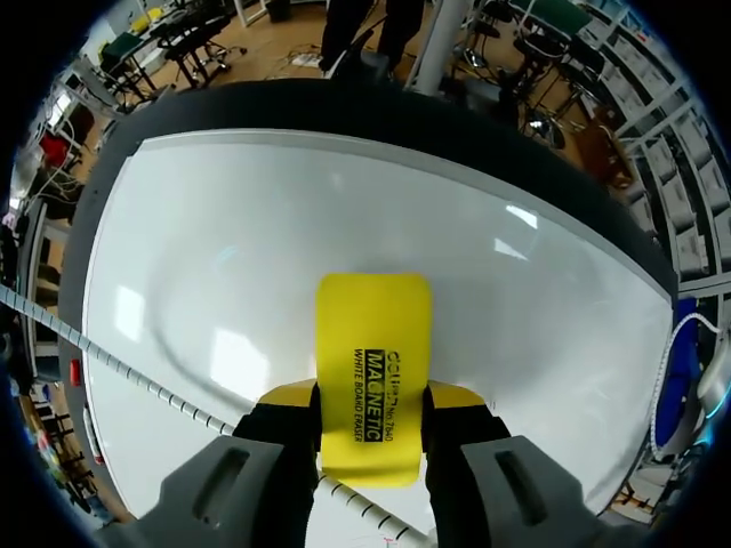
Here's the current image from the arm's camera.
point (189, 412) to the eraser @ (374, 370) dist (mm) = 150
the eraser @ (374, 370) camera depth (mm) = 89
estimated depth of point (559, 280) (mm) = 145
